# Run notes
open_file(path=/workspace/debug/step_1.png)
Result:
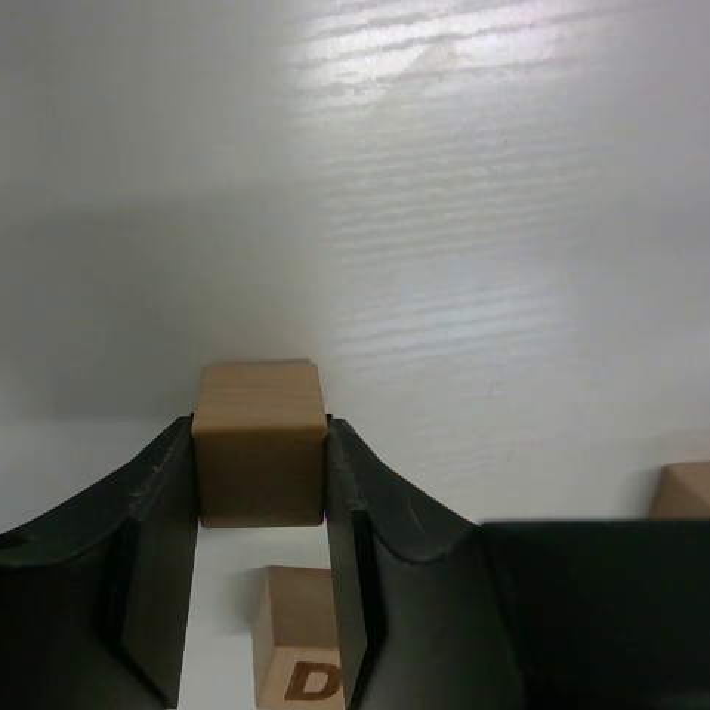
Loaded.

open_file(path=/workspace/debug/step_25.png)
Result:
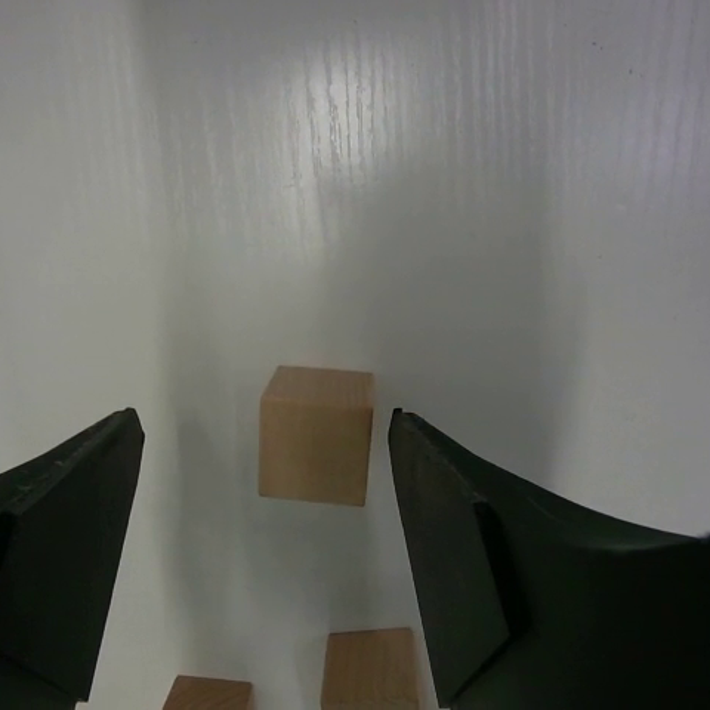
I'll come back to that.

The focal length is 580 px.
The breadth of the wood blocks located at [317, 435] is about 2.9 cm.
